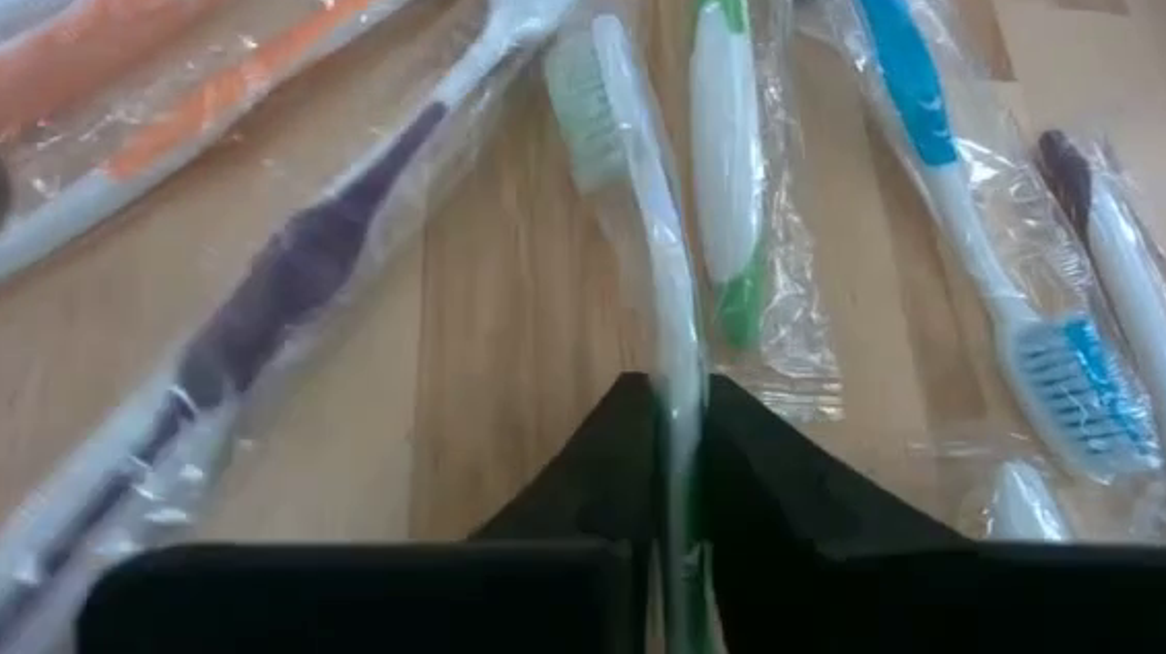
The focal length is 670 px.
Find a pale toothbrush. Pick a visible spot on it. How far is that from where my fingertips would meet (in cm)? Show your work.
Where the fingertips would meet: at (681, 405), depth ≈ 11.0 cm
Pale toothbrush: at (727, 116), depth ≈ 11.6 cm
Forward = object depth - fingertip depth = 11.6 - 11.0 = 0.6 cm
Right of the fingertips ≈ 0.9 cm
Down from the fingertips ≈ -4.9 cm
Distance = sqrt(forward^2 + right^2 + down^2) = sqrt(0.6^2 + 0.9^2 + (-4.9)^2) = 5.0 cm
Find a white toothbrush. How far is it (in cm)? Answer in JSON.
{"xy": [176, 417], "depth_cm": 9.2}
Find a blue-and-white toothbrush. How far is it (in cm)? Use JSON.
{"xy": [1057, 362], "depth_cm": 11.4}
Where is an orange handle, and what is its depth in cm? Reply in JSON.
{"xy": [34, 75], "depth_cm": 10.4}
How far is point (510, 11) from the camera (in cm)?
11.9
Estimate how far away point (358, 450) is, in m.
0.096
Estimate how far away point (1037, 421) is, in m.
0.114
